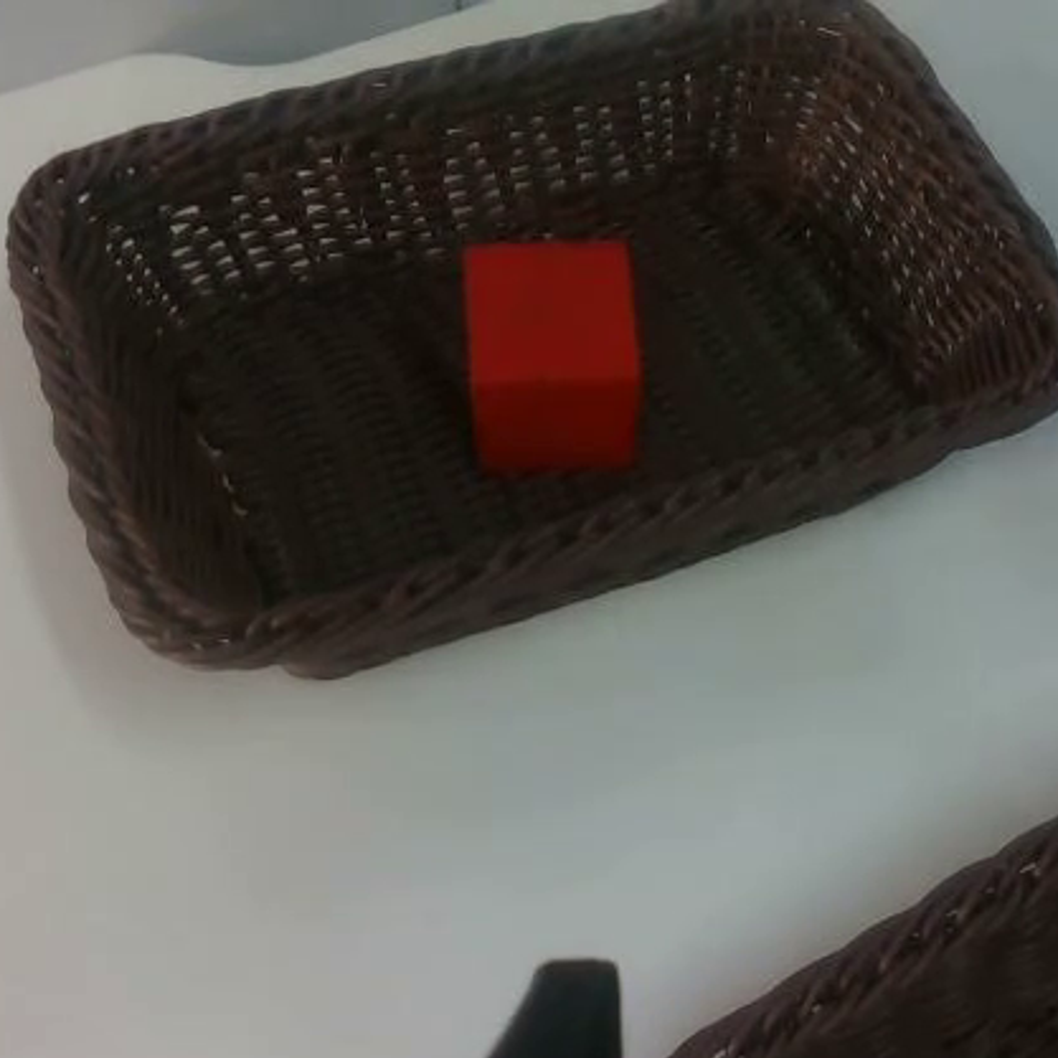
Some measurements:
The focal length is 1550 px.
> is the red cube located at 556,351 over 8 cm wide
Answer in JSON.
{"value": false}
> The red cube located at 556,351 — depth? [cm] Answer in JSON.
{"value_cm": 44.8}
